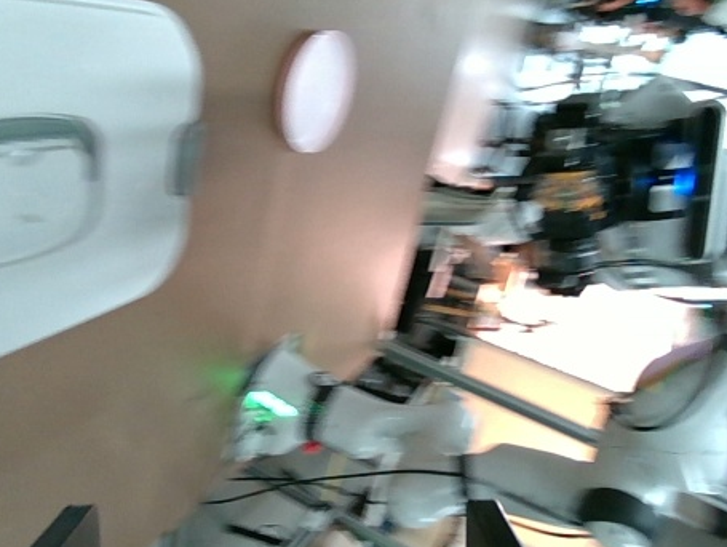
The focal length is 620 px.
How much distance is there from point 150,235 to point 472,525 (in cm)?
43.8

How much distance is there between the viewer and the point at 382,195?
4.609 feet

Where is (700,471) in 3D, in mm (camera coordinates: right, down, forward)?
(405, 238, 764)

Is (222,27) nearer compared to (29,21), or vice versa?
(29,21)

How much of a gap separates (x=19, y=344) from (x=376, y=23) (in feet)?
2.82

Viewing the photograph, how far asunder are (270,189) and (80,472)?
0.48 meters

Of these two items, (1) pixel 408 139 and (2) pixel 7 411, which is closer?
(2) pixel 7 411

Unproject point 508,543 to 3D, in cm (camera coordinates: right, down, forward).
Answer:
(3.0, 5.5, 12.8)

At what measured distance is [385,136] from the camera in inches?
51.27

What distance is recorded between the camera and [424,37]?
1.30 metres

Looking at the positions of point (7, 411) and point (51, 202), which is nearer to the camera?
point (51, 202)

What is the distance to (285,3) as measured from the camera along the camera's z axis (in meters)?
0.82

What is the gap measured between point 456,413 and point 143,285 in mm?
603

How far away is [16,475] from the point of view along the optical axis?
664mm

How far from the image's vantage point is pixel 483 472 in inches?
36.04

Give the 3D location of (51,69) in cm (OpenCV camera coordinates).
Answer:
(-19.7, -12.9, 37.8)

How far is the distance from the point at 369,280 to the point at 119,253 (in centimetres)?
105.6

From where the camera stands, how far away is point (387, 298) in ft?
5.59

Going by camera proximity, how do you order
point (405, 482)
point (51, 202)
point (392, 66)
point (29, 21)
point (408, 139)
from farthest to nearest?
point (408, 139) → point (392, 66) → point (405, 482) → point (51, 202) → point (29, 21)

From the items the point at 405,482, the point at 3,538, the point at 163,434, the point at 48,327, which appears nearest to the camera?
the point at 48,327

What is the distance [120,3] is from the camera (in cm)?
40.9

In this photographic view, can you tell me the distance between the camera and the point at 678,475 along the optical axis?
775 millimetres

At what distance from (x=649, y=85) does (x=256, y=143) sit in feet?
1.79
